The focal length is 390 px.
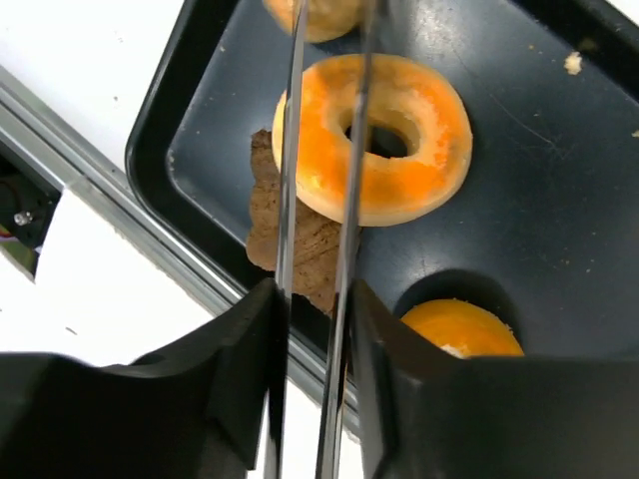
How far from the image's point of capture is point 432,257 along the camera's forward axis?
0.24 metres

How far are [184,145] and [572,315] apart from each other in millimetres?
267

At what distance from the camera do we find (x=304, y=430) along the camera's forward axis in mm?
322

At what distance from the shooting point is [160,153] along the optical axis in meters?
0.27

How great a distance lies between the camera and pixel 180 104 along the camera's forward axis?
0.25m

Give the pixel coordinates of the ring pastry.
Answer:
(419, 131)

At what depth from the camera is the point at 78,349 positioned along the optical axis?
38.8 cm

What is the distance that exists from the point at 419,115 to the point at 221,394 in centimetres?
14.8

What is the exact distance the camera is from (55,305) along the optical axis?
37.4 centimetres

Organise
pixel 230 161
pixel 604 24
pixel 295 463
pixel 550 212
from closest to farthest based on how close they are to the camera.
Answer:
pixel 604 24 → pixel 550 212 → pixel 230 161 → pixel 295 463

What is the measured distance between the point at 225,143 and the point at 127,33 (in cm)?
9.4

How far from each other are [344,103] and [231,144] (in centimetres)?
10.2

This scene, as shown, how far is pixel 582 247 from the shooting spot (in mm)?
211

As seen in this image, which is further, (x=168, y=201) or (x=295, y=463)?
(x=295, y=463)

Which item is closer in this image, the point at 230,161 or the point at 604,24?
the point at 604,24

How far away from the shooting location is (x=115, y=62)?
26.1 centimetres

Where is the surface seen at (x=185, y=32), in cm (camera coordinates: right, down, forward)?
(-8.0, -11.4, 21.7)

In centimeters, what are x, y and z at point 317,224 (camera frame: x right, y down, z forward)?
(-0.6, -0.7, 20.7)
